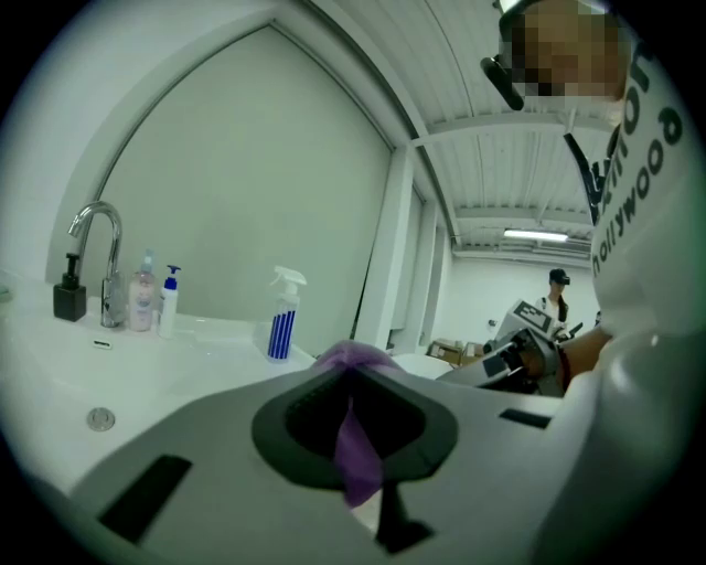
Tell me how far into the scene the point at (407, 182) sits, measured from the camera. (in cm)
about 137.3 centimeters
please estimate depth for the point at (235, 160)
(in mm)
about 526 millimeters
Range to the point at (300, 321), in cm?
about 90.9 centimeters
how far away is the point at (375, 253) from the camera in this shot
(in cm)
about 132.9 centimeters
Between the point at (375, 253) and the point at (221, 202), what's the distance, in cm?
about 108.1 centimeters
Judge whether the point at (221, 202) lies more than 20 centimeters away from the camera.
yes
